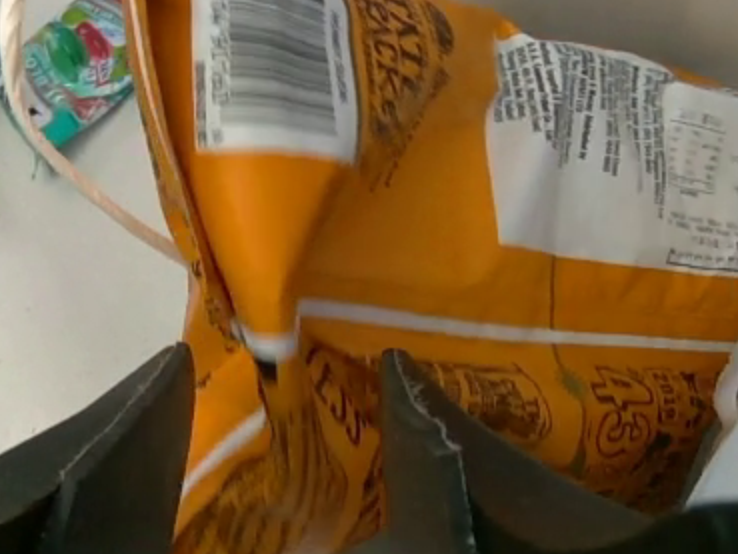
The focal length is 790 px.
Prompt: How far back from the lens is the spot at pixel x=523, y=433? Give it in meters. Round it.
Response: Approx. 0.19 m.

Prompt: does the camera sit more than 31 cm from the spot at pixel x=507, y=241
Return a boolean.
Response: False

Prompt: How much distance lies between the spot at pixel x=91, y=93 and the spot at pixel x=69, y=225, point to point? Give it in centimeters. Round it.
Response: Approx. 11 cm.

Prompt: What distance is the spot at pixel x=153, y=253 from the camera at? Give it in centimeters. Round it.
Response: Approx. 56 cm.

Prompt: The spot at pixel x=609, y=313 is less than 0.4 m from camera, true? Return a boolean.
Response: True

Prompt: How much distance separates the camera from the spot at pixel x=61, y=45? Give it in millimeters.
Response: Approx. 619 mm.

